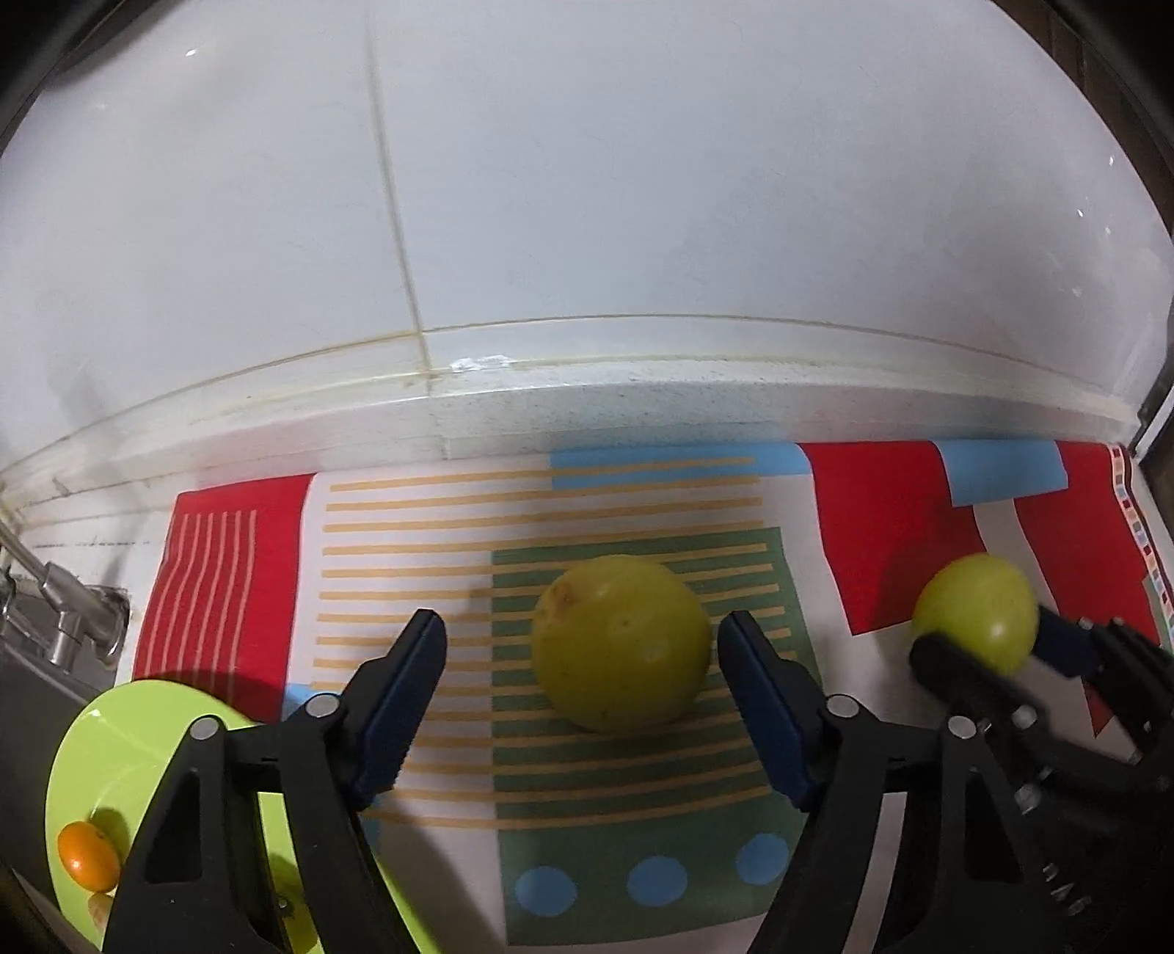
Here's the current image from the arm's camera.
Hey, how wide's the larger fruit at (621, 643)?
4.4 cm
hey which is further back, the patterned mat at (412, 557) or the larger fruit at (621, 643)
The patterned mat
distance the larger fruit at (621, 643) and the patterned mat at (412, 557)
9.0 cm
